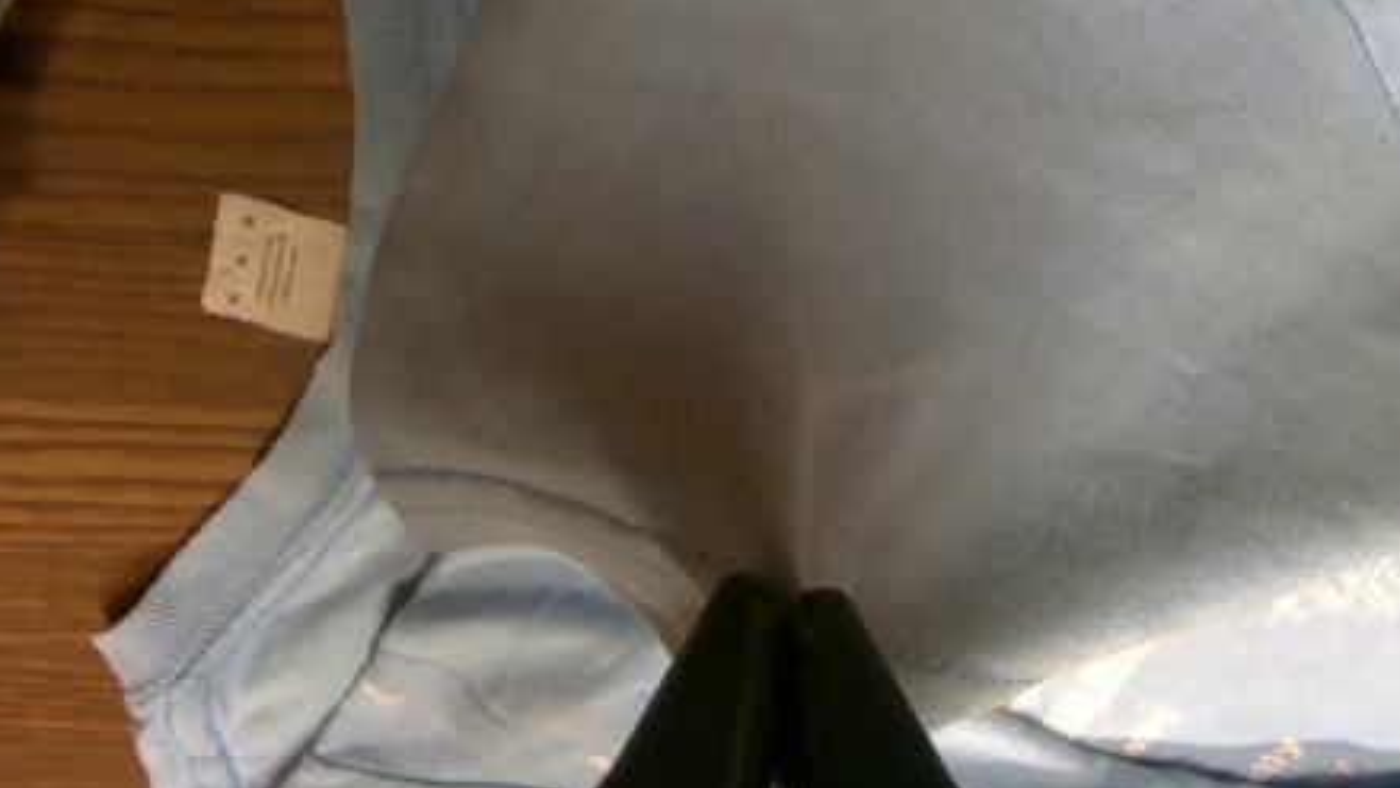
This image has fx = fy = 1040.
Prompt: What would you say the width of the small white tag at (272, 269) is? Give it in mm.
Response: 23mm

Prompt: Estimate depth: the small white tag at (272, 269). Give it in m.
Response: 0.20m

